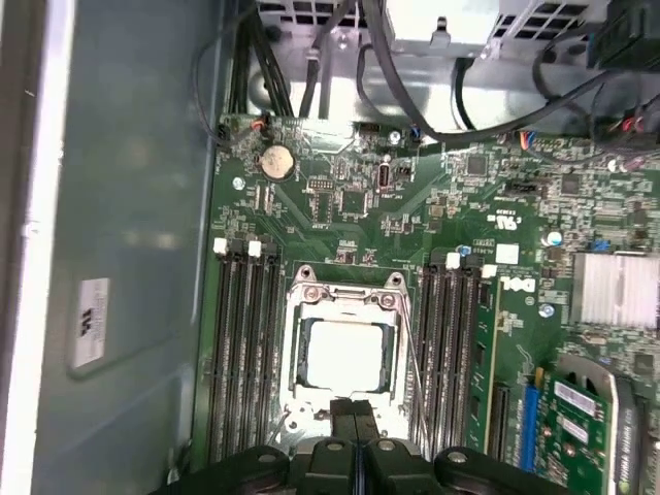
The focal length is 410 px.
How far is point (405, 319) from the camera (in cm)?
24.1
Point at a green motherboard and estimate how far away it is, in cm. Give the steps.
Position in the image: (397, 272)
Endpoints: (204, 291), (649, 319)
Apparent size = √((649 − 204)² + (319 − 291)²) = 446 px
Real size ≈ 26.6 cm
Distance from the camera = focal length × real size / apparent size = 410 × 26.6 / 446 = 24.5 cm
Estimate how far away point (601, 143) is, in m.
0.24
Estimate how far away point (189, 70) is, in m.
0.21
